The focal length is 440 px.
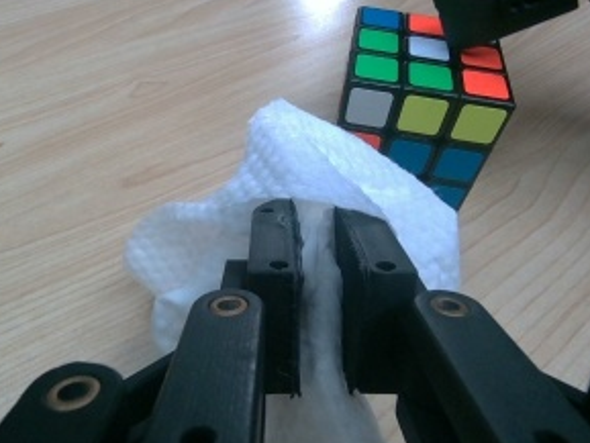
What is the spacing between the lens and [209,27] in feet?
0.89

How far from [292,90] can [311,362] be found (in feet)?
0.59

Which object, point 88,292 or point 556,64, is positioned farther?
point 556,64

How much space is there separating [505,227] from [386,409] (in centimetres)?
10.2

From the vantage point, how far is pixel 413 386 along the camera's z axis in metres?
0.07

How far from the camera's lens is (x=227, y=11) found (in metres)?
0.29

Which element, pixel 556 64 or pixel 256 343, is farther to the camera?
pixel 556 64

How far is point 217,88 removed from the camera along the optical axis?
0.23m

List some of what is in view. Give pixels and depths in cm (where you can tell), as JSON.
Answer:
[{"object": "cube", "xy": [425, 109], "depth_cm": 15.1}, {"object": "wipe", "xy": [299, 162]}]

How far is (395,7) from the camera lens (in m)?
0.31

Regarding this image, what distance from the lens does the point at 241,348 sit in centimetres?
6.1

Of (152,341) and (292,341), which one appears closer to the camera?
(292,341)

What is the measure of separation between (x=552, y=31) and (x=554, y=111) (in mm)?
94

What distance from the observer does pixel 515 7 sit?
14.8 centimetres

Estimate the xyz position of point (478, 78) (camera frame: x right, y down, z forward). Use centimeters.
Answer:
(6.2, -4.8, 15.3)

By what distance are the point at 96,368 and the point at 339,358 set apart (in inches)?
1.81

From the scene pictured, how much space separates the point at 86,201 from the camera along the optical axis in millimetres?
177

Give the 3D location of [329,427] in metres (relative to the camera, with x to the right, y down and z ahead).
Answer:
(0.006, 0.039, 0.083)
